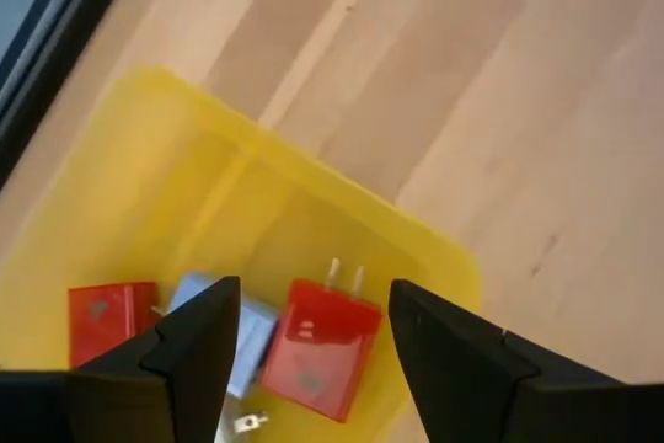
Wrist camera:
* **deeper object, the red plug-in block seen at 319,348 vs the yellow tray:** The yellow tray.
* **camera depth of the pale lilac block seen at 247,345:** 19.4 centimeters.
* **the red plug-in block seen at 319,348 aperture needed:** 4.3 centimeters.
